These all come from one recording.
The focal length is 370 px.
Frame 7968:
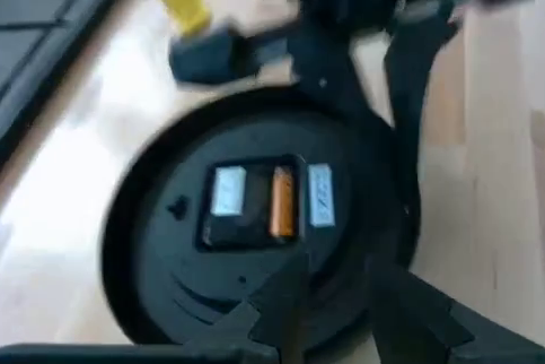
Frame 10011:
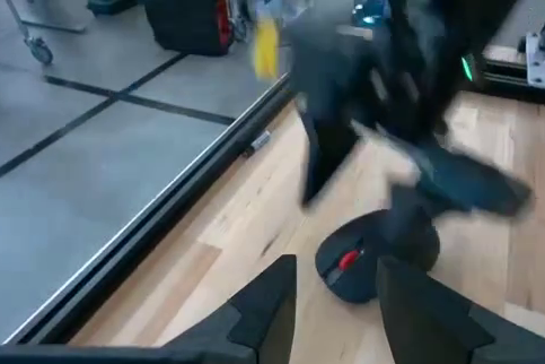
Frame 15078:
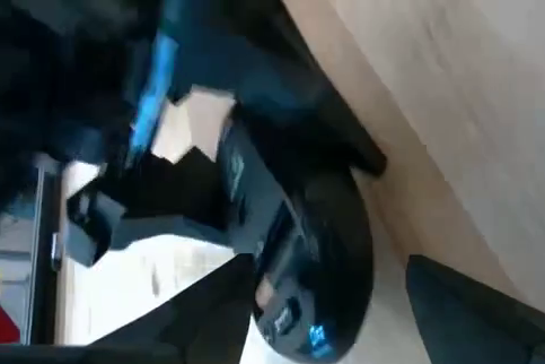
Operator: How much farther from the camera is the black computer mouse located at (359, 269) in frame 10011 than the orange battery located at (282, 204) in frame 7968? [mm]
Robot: 44
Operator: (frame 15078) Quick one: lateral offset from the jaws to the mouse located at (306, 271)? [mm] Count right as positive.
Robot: -9
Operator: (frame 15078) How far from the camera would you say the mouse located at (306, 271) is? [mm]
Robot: 94
